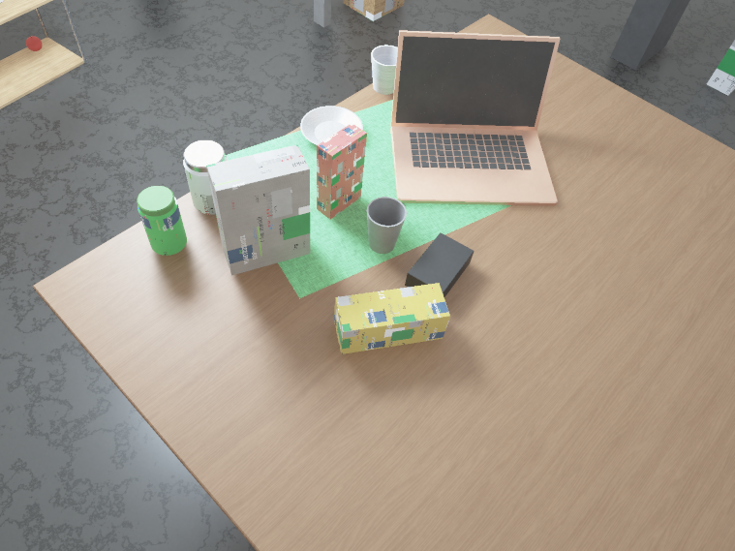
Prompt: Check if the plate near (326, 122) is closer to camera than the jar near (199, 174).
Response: No

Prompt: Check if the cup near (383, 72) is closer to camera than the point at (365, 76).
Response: Yes

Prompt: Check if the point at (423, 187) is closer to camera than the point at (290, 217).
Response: No

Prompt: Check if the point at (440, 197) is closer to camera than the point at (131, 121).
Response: Yes

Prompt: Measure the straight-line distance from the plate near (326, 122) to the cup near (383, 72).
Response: Around 0.18m, point to point.

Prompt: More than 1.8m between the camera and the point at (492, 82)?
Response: No

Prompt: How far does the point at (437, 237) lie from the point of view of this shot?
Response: It's 1.16m away.

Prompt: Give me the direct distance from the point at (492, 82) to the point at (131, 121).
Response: ~1.57m

